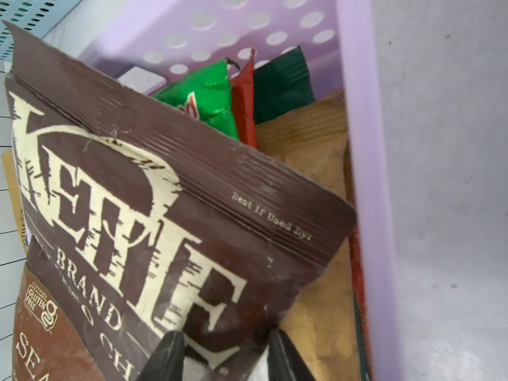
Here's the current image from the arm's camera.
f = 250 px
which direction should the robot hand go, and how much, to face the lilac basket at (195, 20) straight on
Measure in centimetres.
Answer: Move 1.2 centimeters to the left and 10.2 centimeters up to align with the lilac basket.
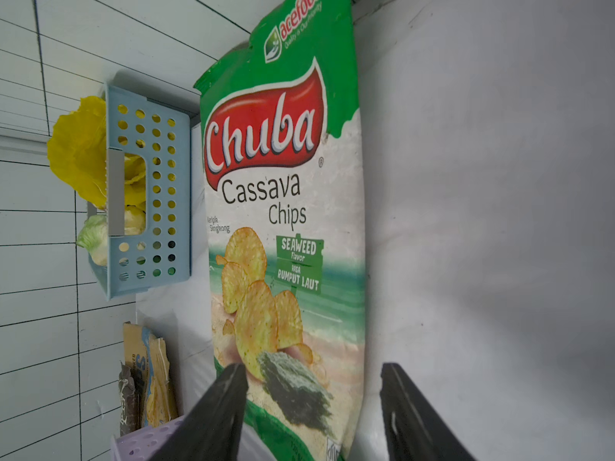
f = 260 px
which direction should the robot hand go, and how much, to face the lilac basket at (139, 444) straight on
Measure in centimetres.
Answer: Move 16.7 centimeters to the left and 19.3 centimeters down to align with the lilac basket.
